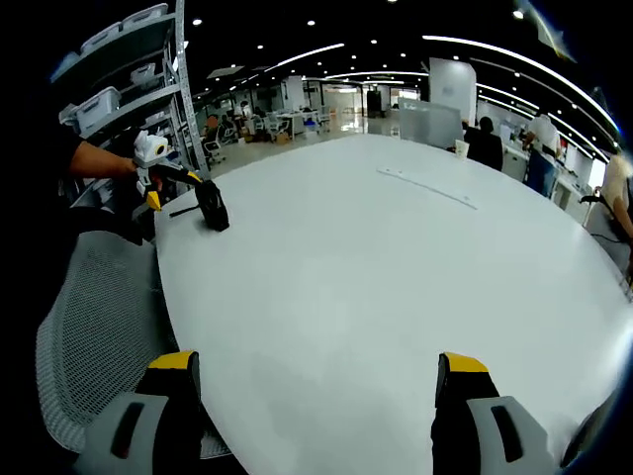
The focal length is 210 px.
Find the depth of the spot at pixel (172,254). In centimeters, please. 32.4
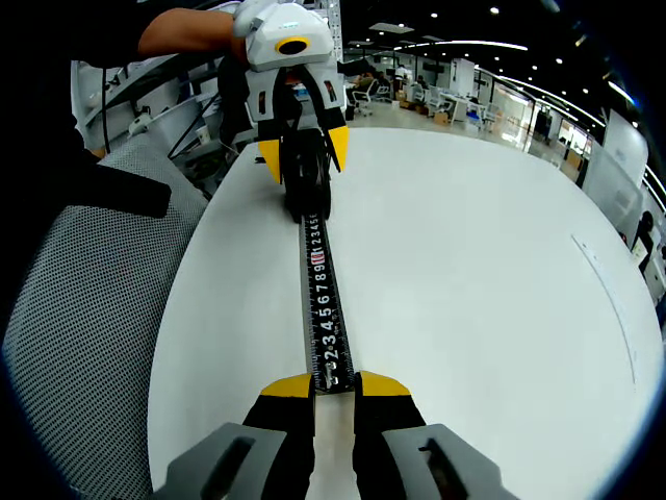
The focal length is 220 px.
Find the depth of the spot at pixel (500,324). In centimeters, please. 13.9
